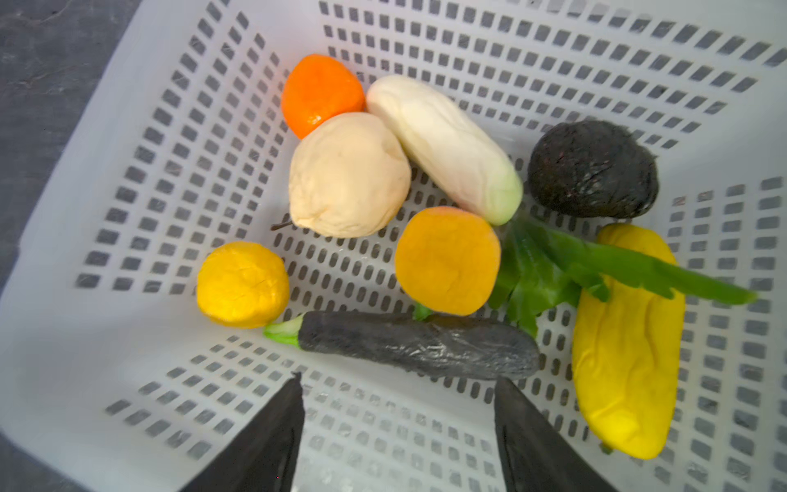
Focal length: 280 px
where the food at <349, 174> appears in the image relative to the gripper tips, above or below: above
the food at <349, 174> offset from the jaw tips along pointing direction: 0.087 m
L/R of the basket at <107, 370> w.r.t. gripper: left
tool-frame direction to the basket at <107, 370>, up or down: down
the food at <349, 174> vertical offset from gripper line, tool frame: up 0.048 m
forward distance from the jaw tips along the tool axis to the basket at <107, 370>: 0.030 m
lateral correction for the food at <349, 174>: left
